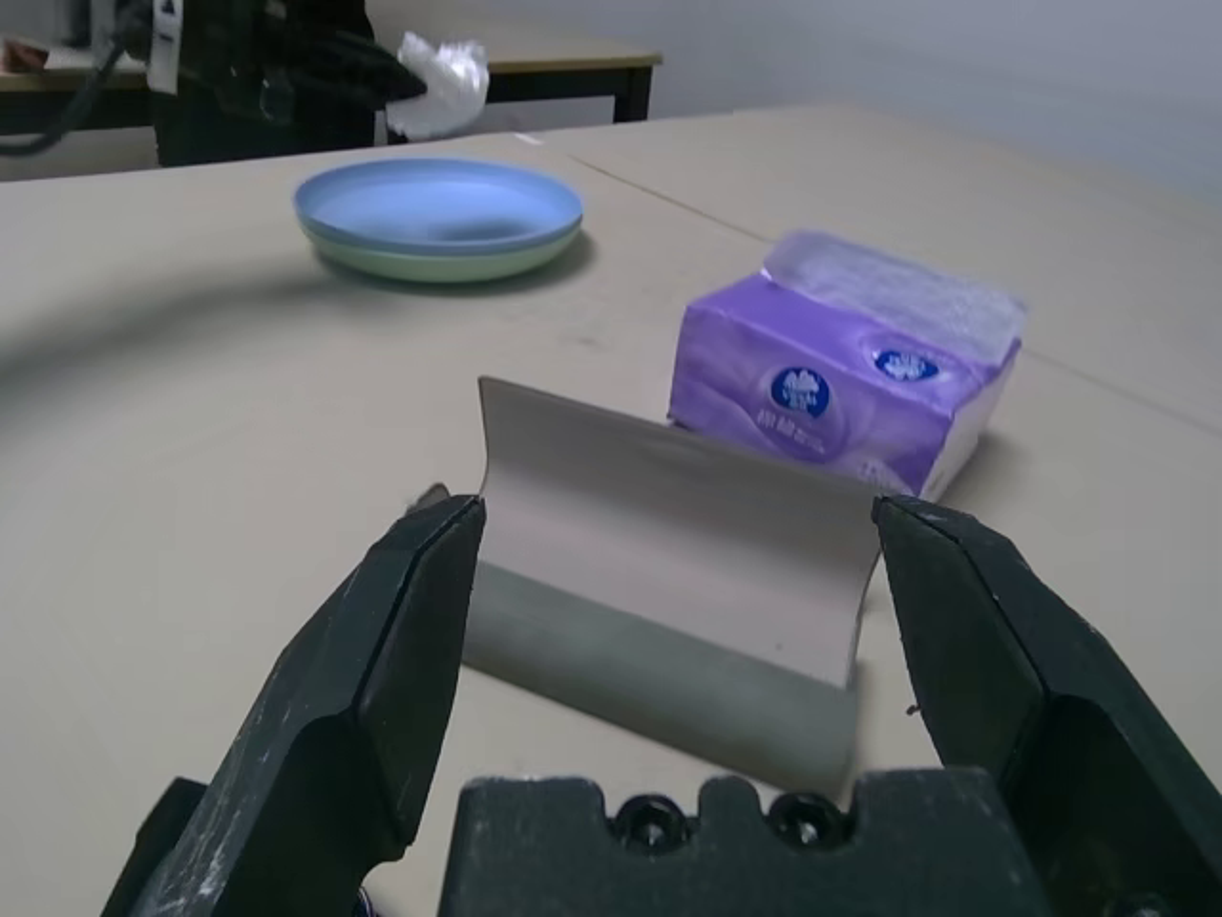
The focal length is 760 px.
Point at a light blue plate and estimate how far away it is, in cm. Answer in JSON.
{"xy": [417, 209], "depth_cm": 56.4}
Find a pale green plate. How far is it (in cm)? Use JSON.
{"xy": [426, 268], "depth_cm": 45.4}
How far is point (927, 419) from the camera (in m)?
0.279
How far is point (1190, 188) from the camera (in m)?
0.955
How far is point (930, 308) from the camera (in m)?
0.309
